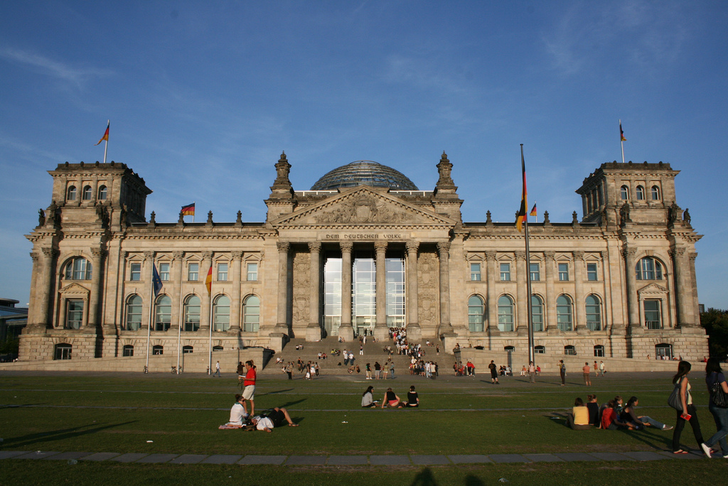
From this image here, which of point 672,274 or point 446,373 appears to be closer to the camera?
point 446,373

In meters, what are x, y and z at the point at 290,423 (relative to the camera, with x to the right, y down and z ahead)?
(-2.50, 6.13, 18.77)

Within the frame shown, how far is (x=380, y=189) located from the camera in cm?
6825

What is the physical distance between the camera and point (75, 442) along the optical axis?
15.3 m

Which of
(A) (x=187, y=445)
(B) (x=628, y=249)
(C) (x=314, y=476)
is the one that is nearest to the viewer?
(C) (x=314, y=476)

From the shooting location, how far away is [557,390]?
111ft

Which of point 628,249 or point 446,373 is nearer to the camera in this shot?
point 446,373

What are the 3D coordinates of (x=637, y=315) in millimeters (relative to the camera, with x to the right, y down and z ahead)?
(34139, 9101, 68875)

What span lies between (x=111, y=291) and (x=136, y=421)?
57549mm

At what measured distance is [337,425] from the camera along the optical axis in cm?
1938

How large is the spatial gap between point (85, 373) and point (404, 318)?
3781 cm

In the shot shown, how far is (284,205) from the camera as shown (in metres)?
71.8

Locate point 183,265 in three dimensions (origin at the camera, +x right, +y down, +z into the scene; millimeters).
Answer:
(-23786, 2944, 72500)

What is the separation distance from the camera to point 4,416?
20141 mm

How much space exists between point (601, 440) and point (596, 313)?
60015 millimetres

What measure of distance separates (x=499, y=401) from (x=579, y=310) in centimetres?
4845

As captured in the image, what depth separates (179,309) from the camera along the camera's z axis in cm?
7088

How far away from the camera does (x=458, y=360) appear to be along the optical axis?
55.7 m

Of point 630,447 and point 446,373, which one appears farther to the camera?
point 446,373

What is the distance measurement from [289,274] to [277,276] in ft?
5.70

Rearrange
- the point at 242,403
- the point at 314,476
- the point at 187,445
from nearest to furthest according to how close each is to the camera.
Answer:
the point at 314,476, the point at 187,445, the point at 242,403

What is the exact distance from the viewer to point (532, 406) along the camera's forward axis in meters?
24.5

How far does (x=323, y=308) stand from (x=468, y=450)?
193 feet
